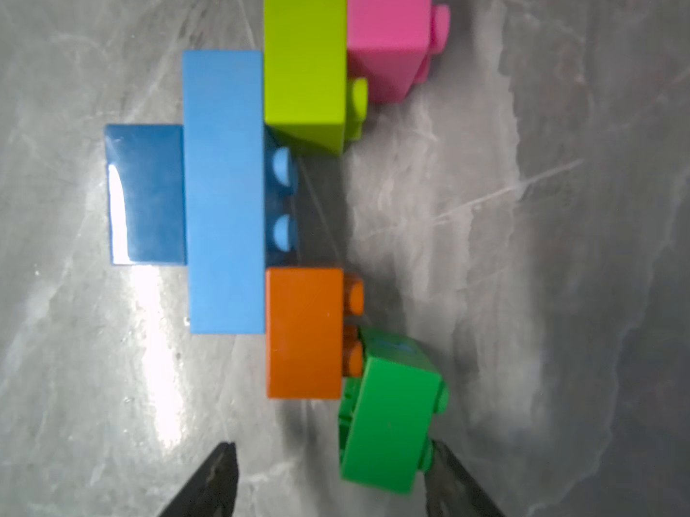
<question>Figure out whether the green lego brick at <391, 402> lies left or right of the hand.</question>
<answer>Hmm, right.</answer>
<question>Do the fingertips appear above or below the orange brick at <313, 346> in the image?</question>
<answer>The fingertips appear below the orange brick at <313, 346> in the image.</answer>
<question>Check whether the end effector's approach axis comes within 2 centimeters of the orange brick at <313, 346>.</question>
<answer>No</answer>
